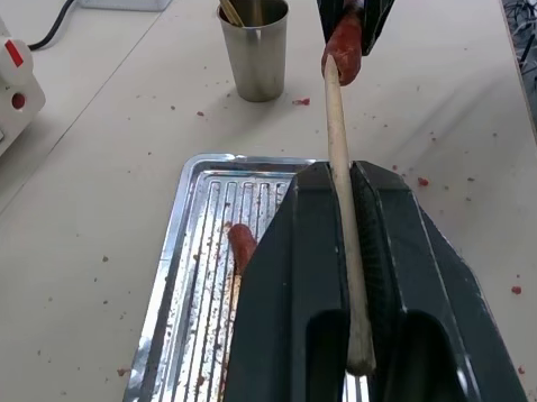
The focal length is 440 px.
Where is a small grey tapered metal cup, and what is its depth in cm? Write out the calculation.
Location: (256, 45)
Opposite edges: (226, 47), (285, 47)
Apparent size = 285 − 226 = 59 px
Real size ≈ 5.0 cm
Depth = focal length × real size / apparent size = 440 × 5.0 / 59 = 37.3 cm
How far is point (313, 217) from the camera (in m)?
0.071
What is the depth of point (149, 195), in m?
0.326
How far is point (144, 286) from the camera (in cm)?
27.3
